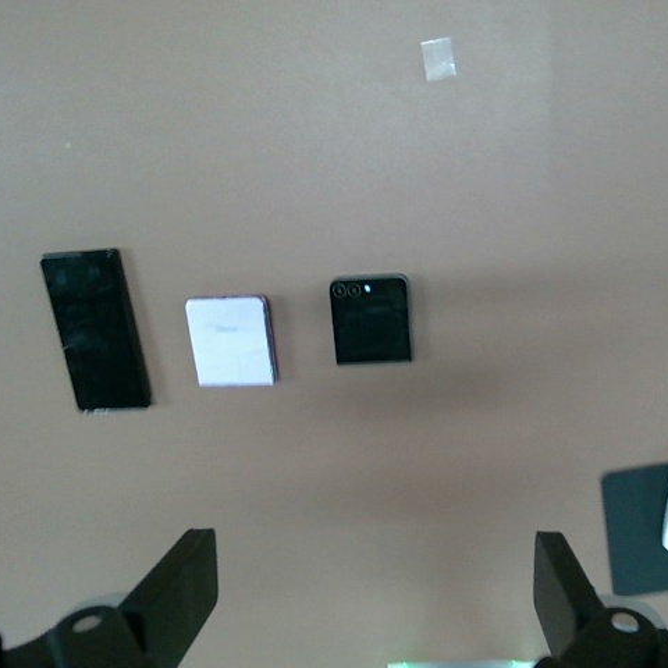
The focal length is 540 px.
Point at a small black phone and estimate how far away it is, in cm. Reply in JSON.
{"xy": [372, 317], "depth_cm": 50.5}
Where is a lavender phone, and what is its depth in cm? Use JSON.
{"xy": [233, 341], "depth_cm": 50.6}
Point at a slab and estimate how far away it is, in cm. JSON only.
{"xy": [95, 330], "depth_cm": 51.1}
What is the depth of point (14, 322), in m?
0.520
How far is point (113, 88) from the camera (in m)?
0.454
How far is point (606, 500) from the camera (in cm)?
56.0
